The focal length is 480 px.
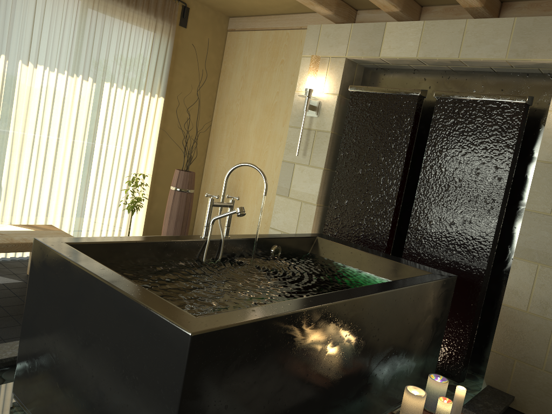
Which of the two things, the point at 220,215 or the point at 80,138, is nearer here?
the point at 220,215

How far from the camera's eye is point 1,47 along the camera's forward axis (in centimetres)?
364

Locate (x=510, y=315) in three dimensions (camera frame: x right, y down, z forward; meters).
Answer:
(1.48, 0.73, 3.02)

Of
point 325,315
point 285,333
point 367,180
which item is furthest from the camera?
point 367,180

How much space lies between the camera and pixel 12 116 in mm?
3812

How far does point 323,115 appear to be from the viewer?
4008 mm

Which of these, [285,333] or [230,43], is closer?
[285,333]

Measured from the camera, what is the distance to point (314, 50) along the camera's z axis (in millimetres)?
4101

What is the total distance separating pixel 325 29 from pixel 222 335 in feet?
10.6

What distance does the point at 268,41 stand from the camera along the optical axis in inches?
193

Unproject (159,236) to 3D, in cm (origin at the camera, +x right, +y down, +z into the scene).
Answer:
(-61, 19, 252)

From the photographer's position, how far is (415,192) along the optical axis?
12.4ft

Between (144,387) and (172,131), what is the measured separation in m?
3.82

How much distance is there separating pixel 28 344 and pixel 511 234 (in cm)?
300

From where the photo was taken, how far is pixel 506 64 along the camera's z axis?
3.19m

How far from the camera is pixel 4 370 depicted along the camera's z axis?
2.33 meters

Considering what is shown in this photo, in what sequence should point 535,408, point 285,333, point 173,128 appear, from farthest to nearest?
point 173,128, point 535,408, point 285,333

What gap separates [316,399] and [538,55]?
97.5 inches

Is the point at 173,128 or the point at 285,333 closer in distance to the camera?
the point at 285,333

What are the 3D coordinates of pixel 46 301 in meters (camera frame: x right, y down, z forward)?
(-0.93, 0.41, 1.93)

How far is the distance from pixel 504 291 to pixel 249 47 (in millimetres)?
3412

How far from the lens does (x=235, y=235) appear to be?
2.94 meters

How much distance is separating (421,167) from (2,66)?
3271mm
